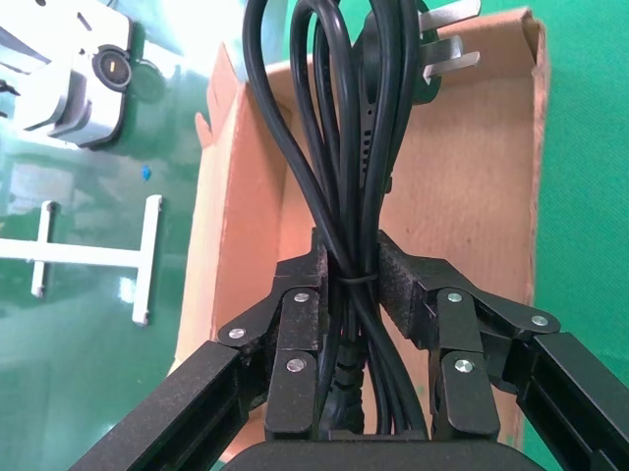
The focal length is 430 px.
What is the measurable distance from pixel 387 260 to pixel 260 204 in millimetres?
181

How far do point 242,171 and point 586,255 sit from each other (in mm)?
210

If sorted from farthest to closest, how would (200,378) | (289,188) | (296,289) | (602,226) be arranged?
(289,188)
(602,226)
(296,289)
(200,378)

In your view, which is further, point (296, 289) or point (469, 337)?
point (296, 289)

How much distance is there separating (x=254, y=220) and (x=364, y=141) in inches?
6.88

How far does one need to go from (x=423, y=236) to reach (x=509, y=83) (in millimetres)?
96

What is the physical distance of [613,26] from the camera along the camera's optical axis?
20.5cm

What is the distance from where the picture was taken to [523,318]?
0.360ft

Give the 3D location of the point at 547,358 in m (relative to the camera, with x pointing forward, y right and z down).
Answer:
(0.097, 0.054, 0.029)

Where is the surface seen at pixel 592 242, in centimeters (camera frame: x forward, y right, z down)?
(20.1, 13.4, 0.4)

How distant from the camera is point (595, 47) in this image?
20.9cm

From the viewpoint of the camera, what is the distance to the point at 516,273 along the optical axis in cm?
21.7

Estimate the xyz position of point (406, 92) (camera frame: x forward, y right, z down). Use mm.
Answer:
(134, 29, -45)

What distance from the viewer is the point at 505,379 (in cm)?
11.5

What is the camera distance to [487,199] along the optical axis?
0.754 feet

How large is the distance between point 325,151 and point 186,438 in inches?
3.80

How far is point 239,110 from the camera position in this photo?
0.922 ft

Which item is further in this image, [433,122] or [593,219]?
[433,122]

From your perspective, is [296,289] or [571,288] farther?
[571,288]

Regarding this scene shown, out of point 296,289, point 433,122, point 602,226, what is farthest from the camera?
point 433,122

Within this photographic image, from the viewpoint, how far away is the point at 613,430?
78 millimetres

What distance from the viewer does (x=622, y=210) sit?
0.195 meters

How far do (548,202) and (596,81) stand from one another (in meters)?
0.063
